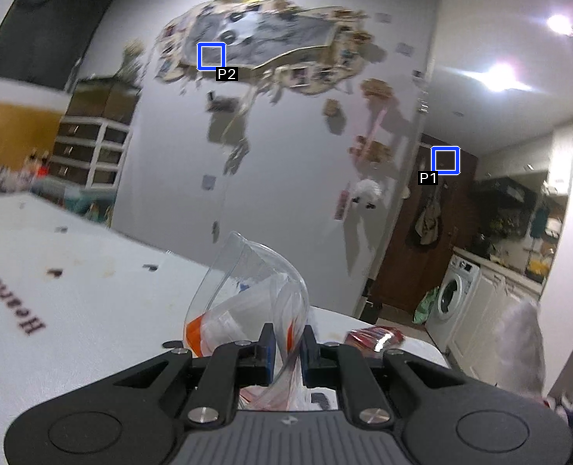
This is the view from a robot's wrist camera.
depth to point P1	274.8 cm
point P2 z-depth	100.3 cm
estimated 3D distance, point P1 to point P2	266.6 cm
